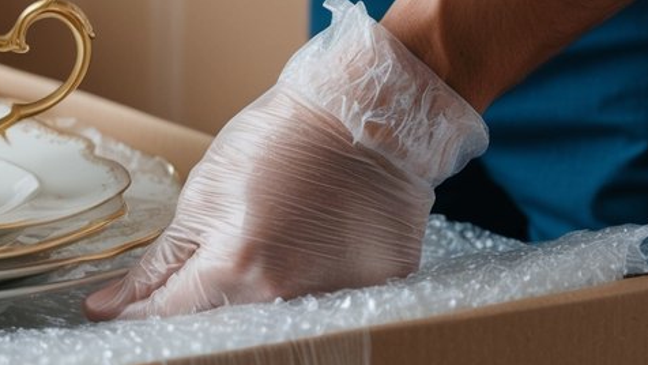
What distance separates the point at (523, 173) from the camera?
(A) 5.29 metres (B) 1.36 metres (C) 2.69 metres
(B) 1.36 metres
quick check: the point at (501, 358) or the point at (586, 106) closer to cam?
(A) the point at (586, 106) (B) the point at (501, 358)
(B) the point at (501, 358)
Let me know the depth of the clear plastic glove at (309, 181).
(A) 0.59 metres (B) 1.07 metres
(B) 1.07 metres
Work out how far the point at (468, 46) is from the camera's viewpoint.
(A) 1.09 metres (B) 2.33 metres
(A) 1.09 metres
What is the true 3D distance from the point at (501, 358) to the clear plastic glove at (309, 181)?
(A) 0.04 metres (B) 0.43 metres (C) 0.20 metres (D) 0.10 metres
(D) 0.10 metres
